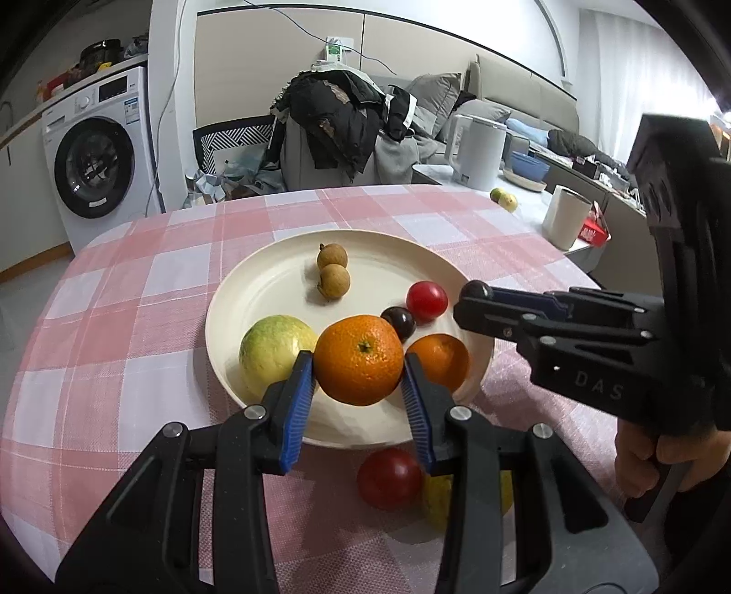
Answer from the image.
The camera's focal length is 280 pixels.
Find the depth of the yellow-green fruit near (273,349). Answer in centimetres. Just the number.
15.4

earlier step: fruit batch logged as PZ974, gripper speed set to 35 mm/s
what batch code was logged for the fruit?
PZ974

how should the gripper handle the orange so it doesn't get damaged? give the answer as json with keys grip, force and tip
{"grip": "hold it around the middle from both sides", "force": "gentle but firm", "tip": "lift it slowly and don't squeeze hard enough to bruise it"}

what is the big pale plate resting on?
the plate is on a table covered with a pink and white checked cloth.

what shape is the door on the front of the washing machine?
round, like a circle

